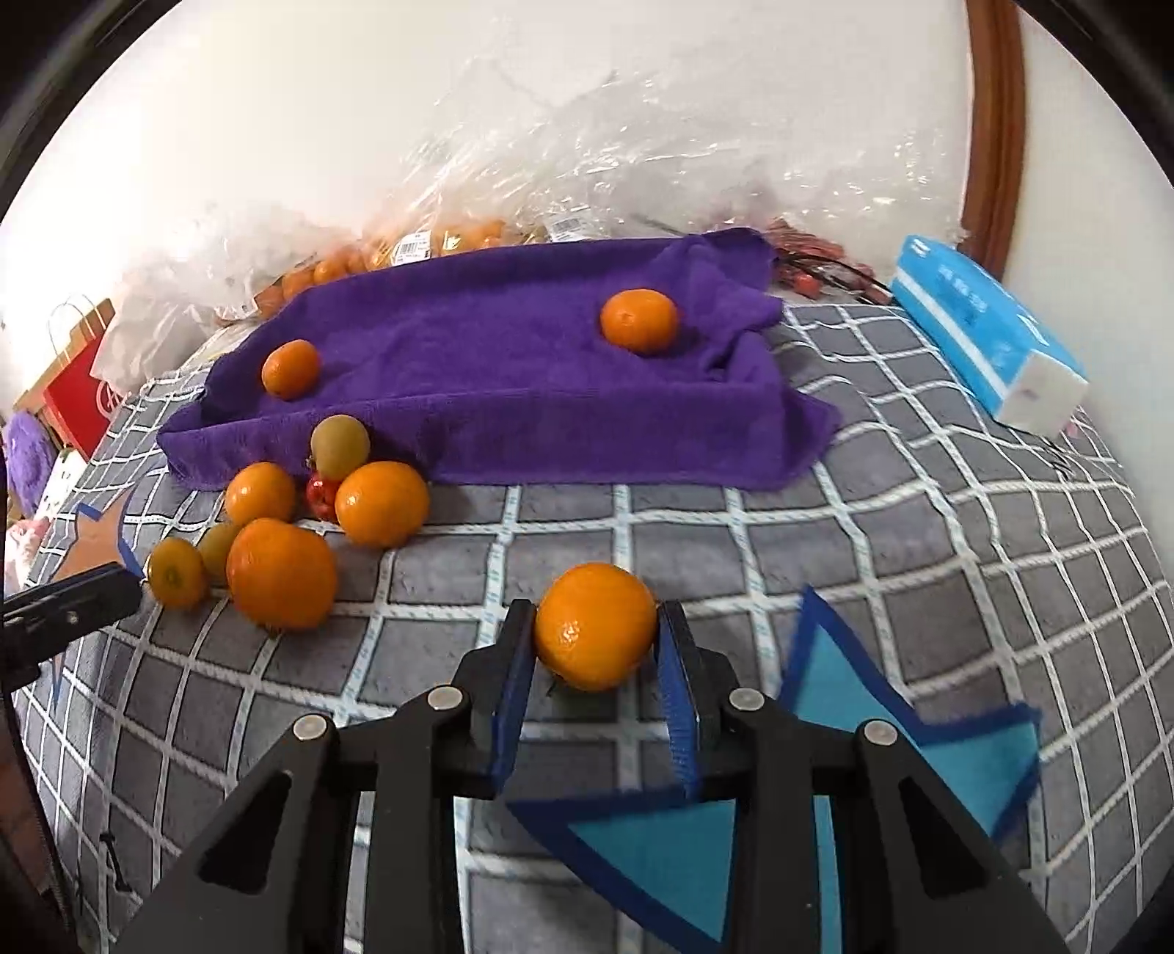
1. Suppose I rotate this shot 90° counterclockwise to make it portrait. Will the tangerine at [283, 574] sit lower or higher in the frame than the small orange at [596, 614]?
lower
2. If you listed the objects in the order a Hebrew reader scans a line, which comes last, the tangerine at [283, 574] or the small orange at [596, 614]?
the tangerine
